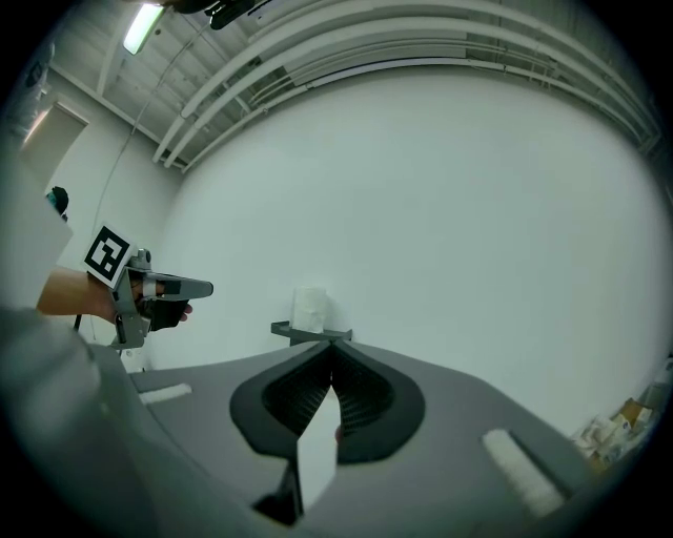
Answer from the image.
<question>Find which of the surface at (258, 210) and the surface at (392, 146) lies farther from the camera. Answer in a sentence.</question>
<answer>The surface at (258, 210) is deeper.</answer>
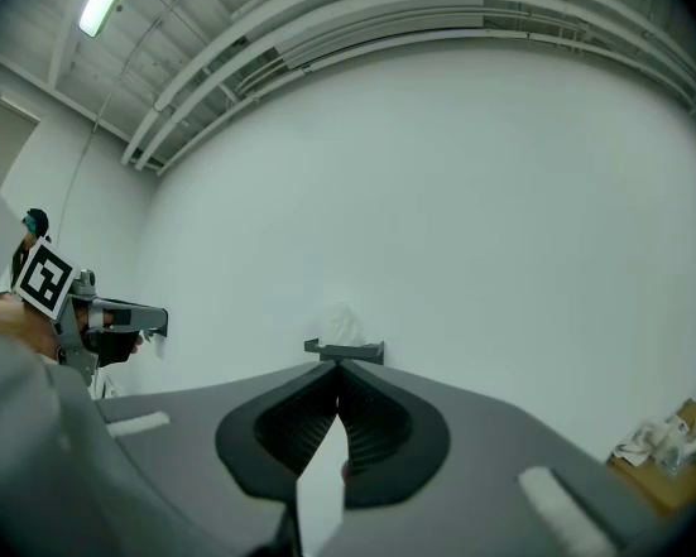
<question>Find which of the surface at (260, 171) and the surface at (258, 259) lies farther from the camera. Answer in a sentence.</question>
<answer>The surface at (260, 171) is deeper.</answer>
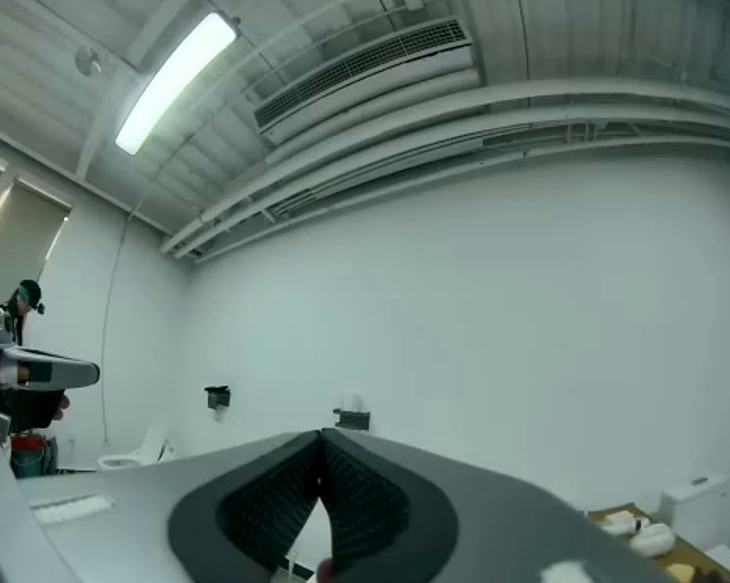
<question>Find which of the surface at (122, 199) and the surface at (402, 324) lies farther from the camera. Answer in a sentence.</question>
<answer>The surface at (122, 199) is deeper.</answer>
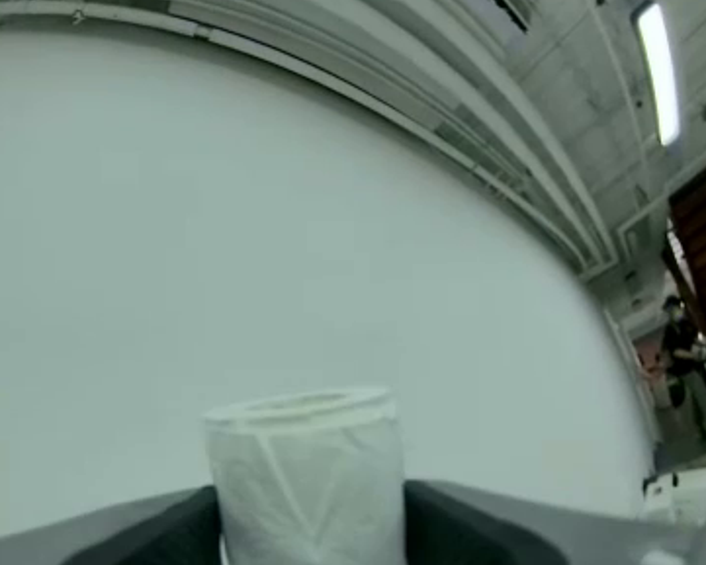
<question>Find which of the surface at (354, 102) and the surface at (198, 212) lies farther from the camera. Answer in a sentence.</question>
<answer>The surface at (354, 102) is deeper.</answer>
